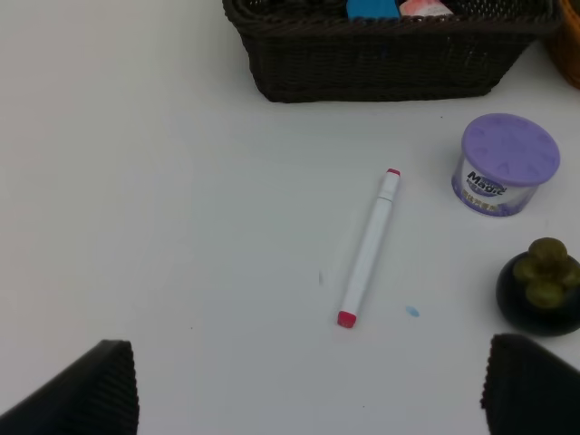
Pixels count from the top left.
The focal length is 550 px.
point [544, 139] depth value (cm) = 46.1
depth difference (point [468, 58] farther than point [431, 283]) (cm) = 7.6
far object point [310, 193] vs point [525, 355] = point [310, 193]
